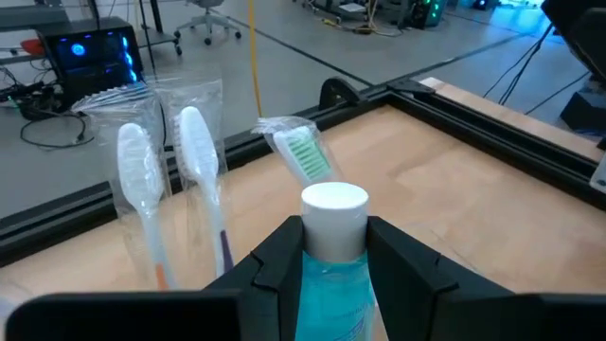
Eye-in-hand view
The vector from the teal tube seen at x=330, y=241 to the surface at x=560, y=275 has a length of 0.3 metres.
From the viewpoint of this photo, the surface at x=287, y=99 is 2.3 metres away.
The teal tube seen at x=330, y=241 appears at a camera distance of 0.1 metres.
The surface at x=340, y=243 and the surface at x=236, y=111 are 2.1 metres apart.
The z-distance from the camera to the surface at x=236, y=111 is 2.1 metres.
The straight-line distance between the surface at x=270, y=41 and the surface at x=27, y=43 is 2.1 metres.
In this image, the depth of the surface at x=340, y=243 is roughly 0.1 metres.
